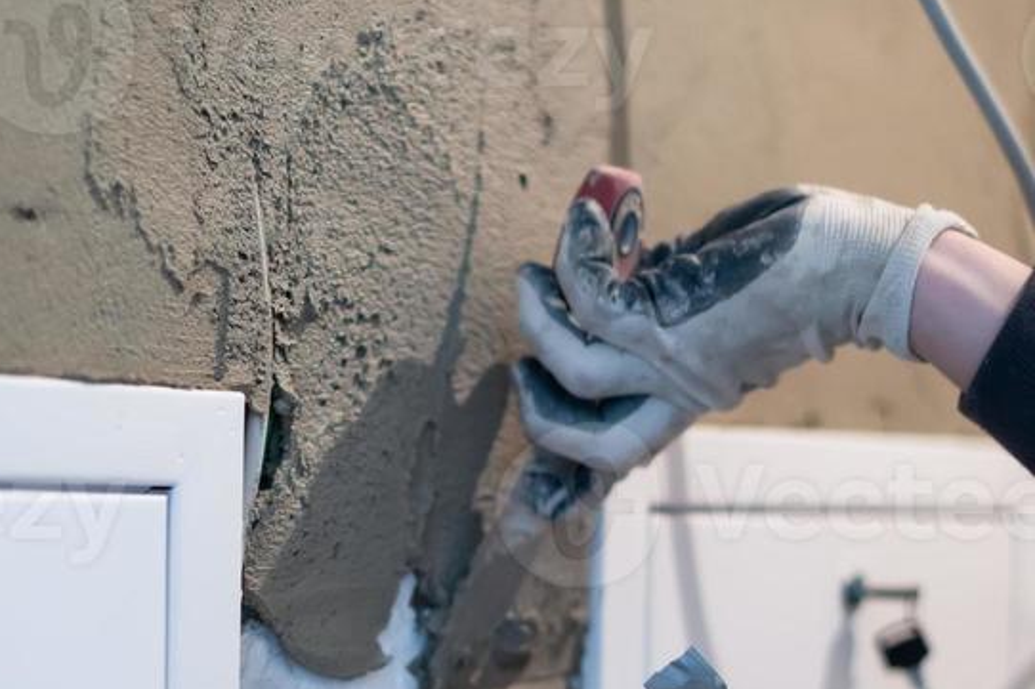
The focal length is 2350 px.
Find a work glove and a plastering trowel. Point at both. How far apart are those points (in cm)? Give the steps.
Work glove: at (707, 313), depth ~ 92.1 cm
Plastering trowel: at (535, 487), depth ~ 99.7 cm
Difference across the image ~ 9.2 cm
Depth difference = 99.7 - 92.1 = 7.6 cm
Straight-line distance = sqrt(difference across the image**2 + depth difference**2) = sqrt(9.2**2 + 7.6**2) = 11.9 cm
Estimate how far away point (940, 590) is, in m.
1.169
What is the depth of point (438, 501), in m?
0.996
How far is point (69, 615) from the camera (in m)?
0.849
